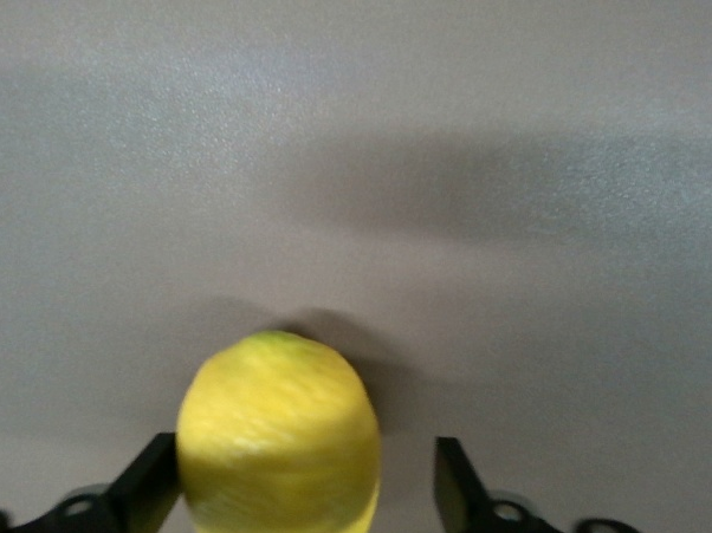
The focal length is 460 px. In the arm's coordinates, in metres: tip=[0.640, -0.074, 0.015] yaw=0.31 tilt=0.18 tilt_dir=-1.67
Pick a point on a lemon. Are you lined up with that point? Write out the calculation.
Lemon: at (279, 443)
Where the gripper would land: (308, 461)
Error right in the image ≈ -0.002 m
Error up in the image ≈ 0.030 m
Image right, in the arm's axes = (cos(yaw), sin(yaw)) = (cos(0.31), sin(0.31)) = (0.952, 0.305)
Image up, in the arm's axes = (-sin(yaw), cos(yaw)) = (-0.305, 0.952)
Move = error right · image right + error up · image up = -0.002 · (0.952, 0.305) + 0.030 · (-0.305, 0.952) = (-0.011, 0.028) m
Target = tip + move = (0.640, -0.074) + (-0.011, 0.028) = (0.629, -0.046) m
Length of the move = √((-0.011)² + 0.028²) = 0.030 m
Lined up (within 0.02 m)? 0.030 ≥ 0.02, so no
